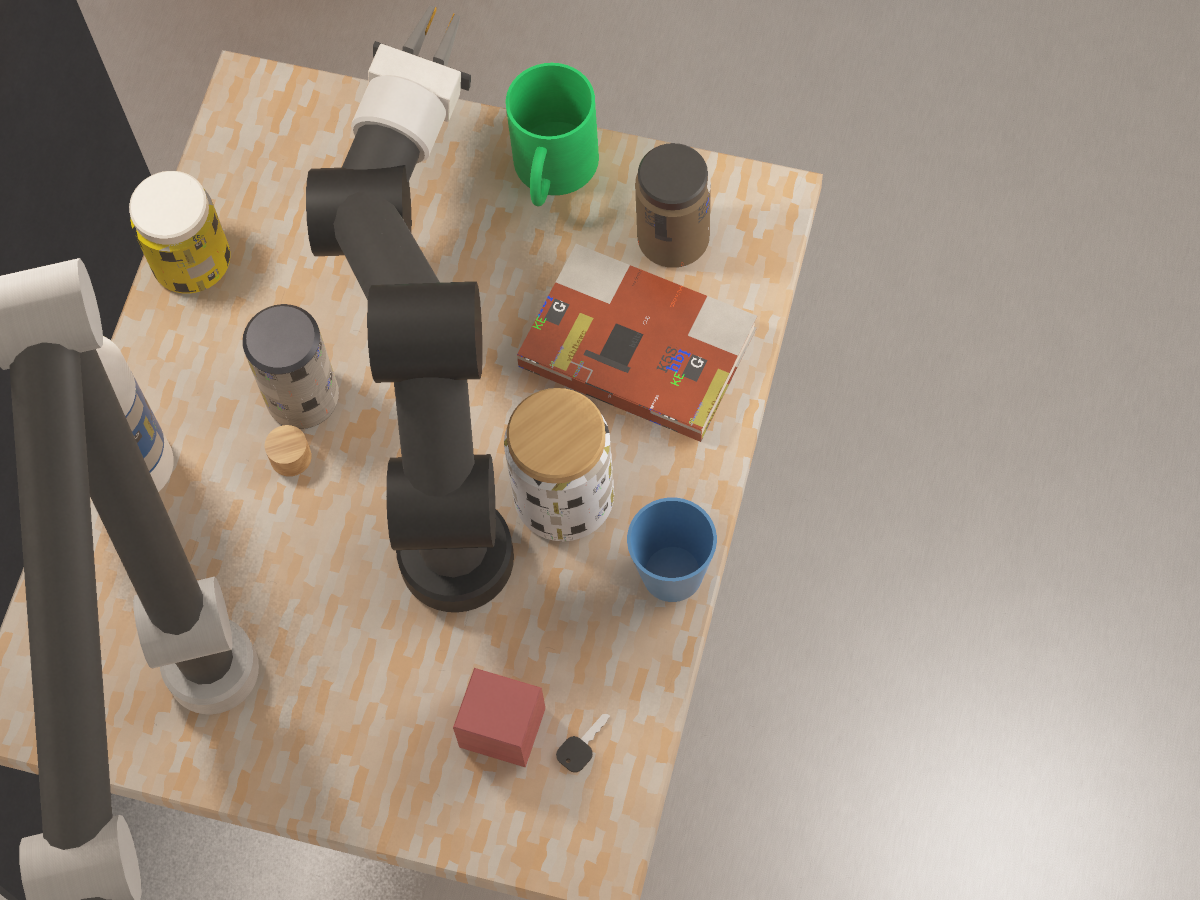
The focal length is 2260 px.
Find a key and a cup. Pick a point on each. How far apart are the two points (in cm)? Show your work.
Key: at (579, 747), depth ≈ 187.8 cm
Cup: at (672, 547), depth ≈ 194.5 cm
Offset across the image ≈ 18.2 cm
Depth offset = 194.5 − 187.8 = 6.7 cm
Straight-line distance = √(offset across the image² + depth offset²) = √(18.2² + 6.7²) = 19.4 cm
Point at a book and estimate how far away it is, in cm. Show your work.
Location: (637, 342)
Edges: (545, 303), (731, 379)
Span in pixels = √((731 − 545)² + (379 − 303)²) = 201 px
Physical span ≈ 18.2 cm
Depth = focal length × physical span ÷ span in pixels = 2260 × 18.2 ÷ 201 = 204.6 cm
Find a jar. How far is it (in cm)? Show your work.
Location: (560, 464)
Edges: (508, 468), (611, 460)
Span in pixels = √((611 − 508)² + (468 − 460)²) = 103 px
Physical span ≈ 8.5 cm
Depth = focal length × physical span ÷ span in pixels = 2260 × 8.5 ÷ 103 = 186.5 cm
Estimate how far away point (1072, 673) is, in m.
2.85
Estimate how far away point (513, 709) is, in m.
1.83
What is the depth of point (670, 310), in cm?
201.3
